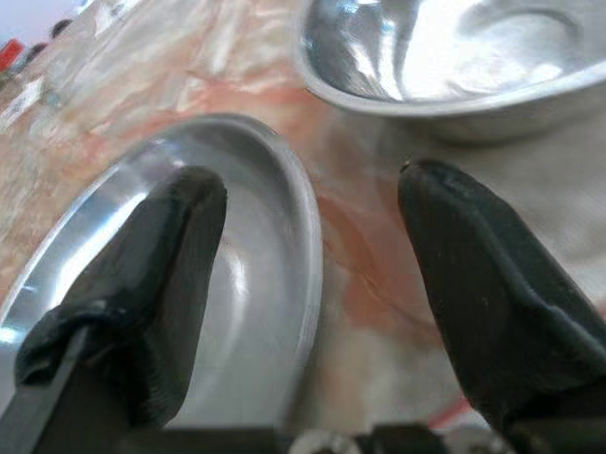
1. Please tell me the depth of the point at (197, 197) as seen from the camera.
7.7 centimeters
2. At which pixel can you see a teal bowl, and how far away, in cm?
not in the image
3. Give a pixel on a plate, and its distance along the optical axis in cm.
(246, 285), 15.3 centimeters
